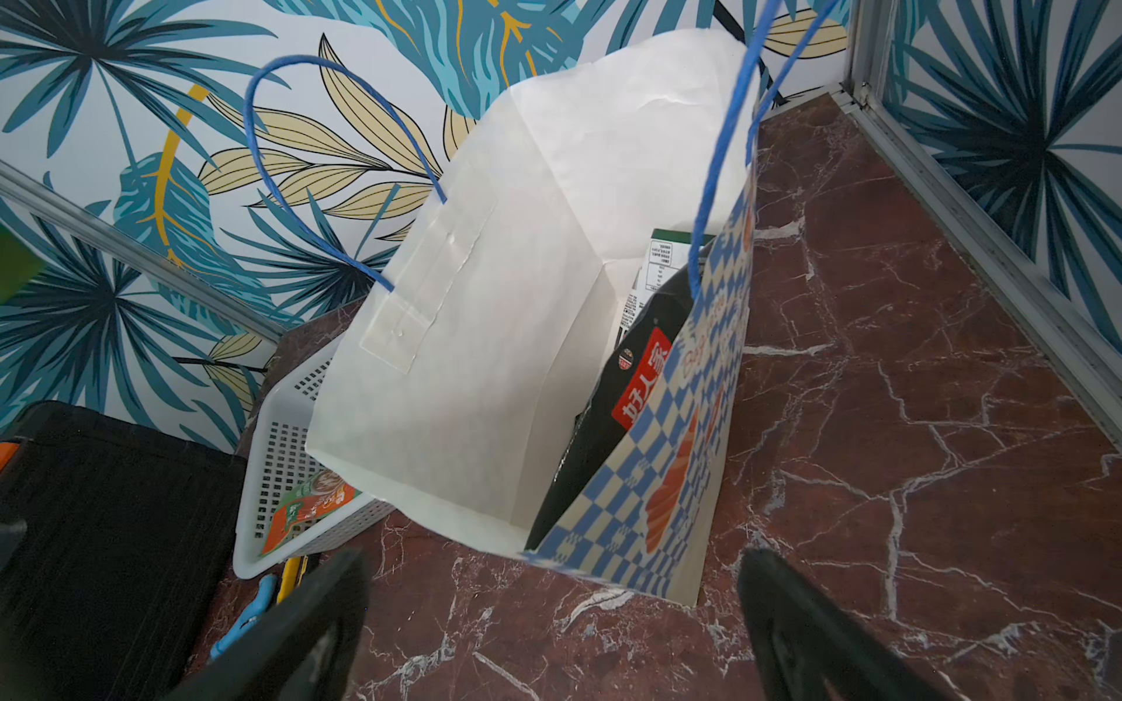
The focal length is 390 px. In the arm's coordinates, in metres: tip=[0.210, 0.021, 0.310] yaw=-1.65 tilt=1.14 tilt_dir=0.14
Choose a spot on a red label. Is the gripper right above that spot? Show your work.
Red label: pixel (656, 346)
Going straight down, the gripper lands at: (716, 627)
Error right in the image: about 0.025 m (measured in the arm's xy plane; from this camera angle, the point appears left of the landing spot)
Error up in the image: about 0.093 m
Image right, in the arm's axes = (cos(yaw), sin(yaw)) = (cos(-1.65), sin(-1.65)) = (-0.079, -0.997)
Image up, in the arm's axes = (-sin(yaw), cos(yaw)) = (0.997, -0.079)
Move = error right * image right + error up * image up = 0.025 * (-0.079, -0.997) + 0.093 * (0.997, -0.079) = (0.091, -0.032) m
New position = tip + move = (0.210, 0.021) + (0.091, -0.032) = (0.301, -0.011) m
Length of the move = sqrt(0.091^2 + (-0.032)^2) = 0.096 m
Lined up (within 0.02 m)? 0.096 >= 0.02, so no
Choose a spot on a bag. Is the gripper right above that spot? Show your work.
Bag: pixel (473, 356)
Going straight down, the gripper lands at: (716, 627)
Error right in the image: about -0.133 m
Error up in the image: about 0.173 m
Image right, in the arm's axes = (cos(yaw), sin(yaw)) = (cos(-1.65), sin(-1.65)) = (-0.079, -0.997)
Image up, in the arm's axes = (-sin(yaw), cos(yaw)) = (0.997, -0.079)
Move = error right * image right + error up * image up = -0.133 * (-0.079, -0.997) + 0.173 * (0.997, -0.079) = (0.183, 0.119) m
New position = tip + move = (0.210, 0.021) + (0.183, 0.119) = (0.393, 0.140) m
Length of the move = sqrt(0.183^2 + 0.119^2) = 0.218 m
Lined up (within 0.02 m)? 0.218 >= 0.02, so no
